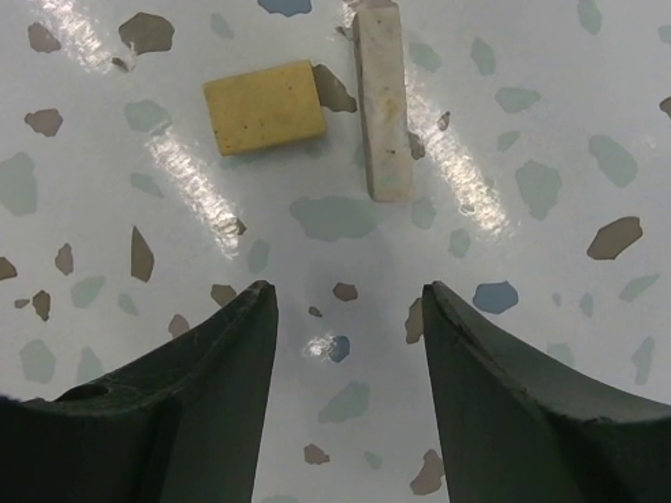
Given the spot at pixel [555, 103] and the spot at pixel [271, 354], return the one farther from the camera.
=> My answer is the spot at pixel [555, 103].
Need depth of the spot at pixel [499, 242] from the camera. Use centimetres.
=> 18.1cm, roughly.
Guess how far the spot at pixel [166, 45] is from the lens. Use centimetres.
=> Roughly 16.2cm from the viewpoint.
Please verify whether the lens is less than 10cm from the spot at pixel [149, 123].
=> No
I'm wondering how far the spot at pixel [131, 108] is from the spot at pixel [555, 103]. Use centimetres.
=> That's roughly 13.4cm.
